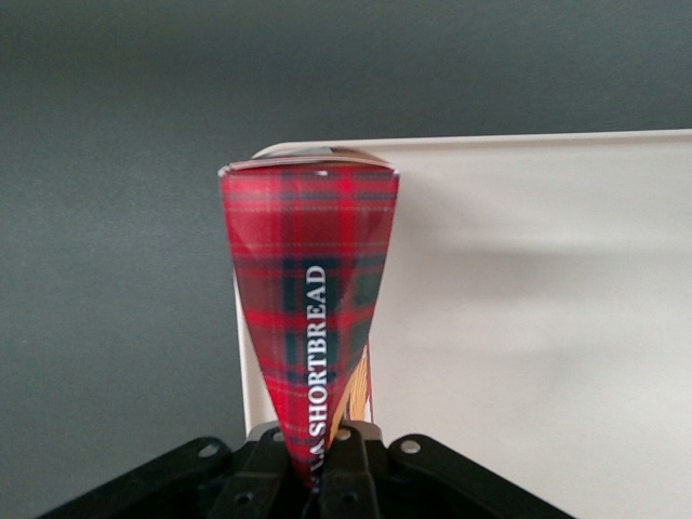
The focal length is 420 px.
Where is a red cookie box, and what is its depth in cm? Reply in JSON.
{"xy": [308, 293], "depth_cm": 9.7}
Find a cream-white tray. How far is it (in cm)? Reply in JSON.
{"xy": [540, 325], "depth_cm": 25.0}
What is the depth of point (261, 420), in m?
0.250
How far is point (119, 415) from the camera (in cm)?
25.4
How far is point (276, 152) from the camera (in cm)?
23.8
